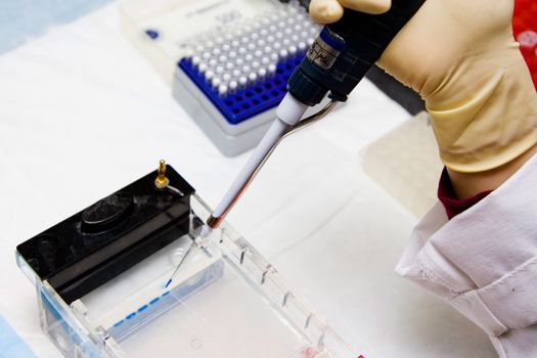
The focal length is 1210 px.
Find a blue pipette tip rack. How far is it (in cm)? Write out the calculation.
Position in the image: (248, 94)
Endpoints: (205, 94), (285, 88)
Apparent span = sqrt((285 - 205)**2 + (94 - 88)**2) = 80 px
Actual span ~ 7.5 cm
Distance from the camera = focal length * actual span / apparent span = 1210 * 7.5 / 80 = 113.4 cm
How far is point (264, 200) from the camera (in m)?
1.100
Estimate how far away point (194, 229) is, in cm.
102.6
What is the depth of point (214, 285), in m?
1.006
